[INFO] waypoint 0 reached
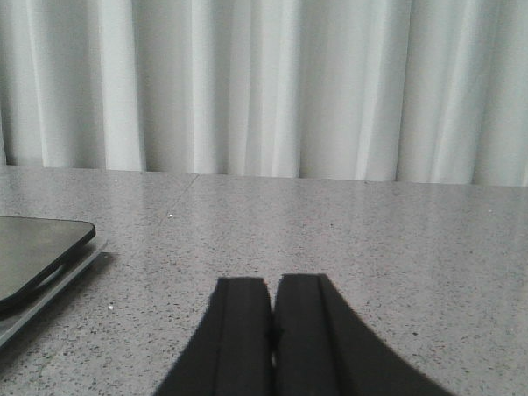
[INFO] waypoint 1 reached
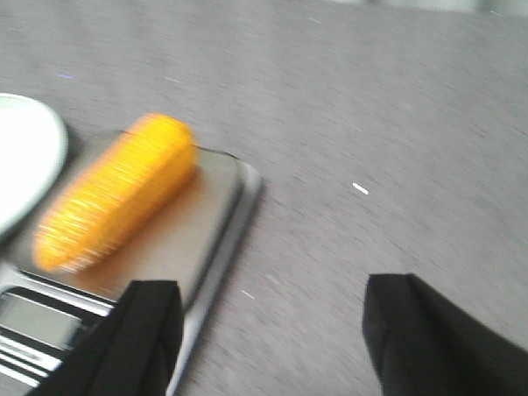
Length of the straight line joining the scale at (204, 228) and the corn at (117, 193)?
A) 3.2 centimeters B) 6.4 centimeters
B
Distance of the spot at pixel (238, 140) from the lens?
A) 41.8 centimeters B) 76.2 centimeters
A
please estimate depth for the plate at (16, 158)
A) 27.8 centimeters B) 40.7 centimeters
B
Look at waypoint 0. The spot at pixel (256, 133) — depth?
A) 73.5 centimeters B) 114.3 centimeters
A
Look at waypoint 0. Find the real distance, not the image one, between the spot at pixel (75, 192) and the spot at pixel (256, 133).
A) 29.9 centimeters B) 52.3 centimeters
A
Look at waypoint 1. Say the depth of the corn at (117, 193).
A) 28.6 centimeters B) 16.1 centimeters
A
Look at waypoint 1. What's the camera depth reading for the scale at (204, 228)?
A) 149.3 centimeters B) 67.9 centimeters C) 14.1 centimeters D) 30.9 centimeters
D
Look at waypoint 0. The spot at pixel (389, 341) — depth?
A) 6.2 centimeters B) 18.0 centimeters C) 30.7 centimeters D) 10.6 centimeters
C
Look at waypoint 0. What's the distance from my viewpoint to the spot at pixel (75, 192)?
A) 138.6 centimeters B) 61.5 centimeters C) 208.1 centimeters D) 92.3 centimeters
B
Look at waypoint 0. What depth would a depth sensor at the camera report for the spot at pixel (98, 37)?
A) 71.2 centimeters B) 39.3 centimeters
A
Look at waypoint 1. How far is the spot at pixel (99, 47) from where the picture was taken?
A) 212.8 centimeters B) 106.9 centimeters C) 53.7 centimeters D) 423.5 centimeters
C
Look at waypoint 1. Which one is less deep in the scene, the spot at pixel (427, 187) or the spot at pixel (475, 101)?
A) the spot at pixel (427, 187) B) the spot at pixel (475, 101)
A
